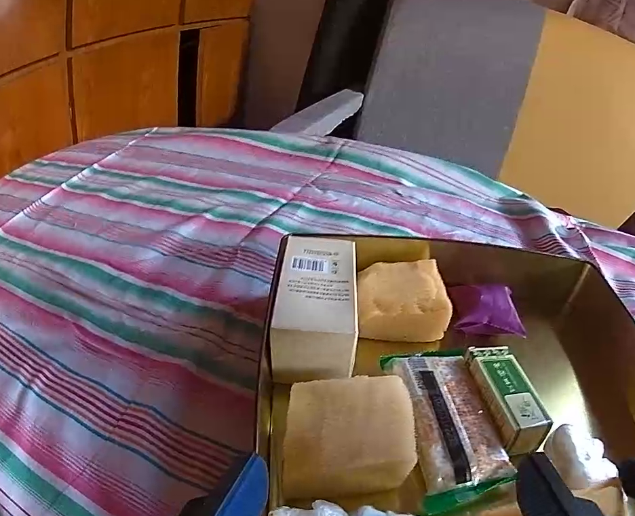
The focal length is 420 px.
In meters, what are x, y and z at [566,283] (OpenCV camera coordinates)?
(0.216, 0.015, 0.318)

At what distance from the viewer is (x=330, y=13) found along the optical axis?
997mm

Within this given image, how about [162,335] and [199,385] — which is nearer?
[199,385]

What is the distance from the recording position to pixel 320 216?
0.428 m

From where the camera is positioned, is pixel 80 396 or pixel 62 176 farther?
pixel 62 176

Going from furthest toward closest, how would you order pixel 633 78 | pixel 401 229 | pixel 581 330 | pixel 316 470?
1. pixel 633 78
2. pixel 401 229
3. pixel 581 330
4. pixel 316 470

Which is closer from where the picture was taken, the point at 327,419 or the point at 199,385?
the point at 327,419

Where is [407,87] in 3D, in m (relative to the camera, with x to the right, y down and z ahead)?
(0.198, -0.420, 0.940)

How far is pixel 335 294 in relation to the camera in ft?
0.825

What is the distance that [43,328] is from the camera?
0.281 meters

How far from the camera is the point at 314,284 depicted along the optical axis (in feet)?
0.846

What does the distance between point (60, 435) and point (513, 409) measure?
275 millimetres

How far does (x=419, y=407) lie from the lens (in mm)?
212

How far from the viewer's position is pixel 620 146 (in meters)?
0.776

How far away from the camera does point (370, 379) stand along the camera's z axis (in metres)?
0.213

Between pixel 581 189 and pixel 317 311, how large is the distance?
89.1 cm

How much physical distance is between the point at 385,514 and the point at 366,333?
0.145m

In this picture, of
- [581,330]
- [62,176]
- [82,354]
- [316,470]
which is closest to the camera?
[316,470]

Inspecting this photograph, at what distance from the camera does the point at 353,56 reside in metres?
1.006

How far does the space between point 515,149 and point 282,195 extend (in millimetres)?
675

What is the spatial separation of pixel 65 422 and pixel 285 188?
336 mm

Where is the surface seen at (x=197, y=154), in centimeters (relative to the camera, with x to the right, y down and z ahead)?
(-16.7, -14.6, 54.8)

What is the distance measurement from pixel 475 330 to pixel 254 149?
392 millimetres
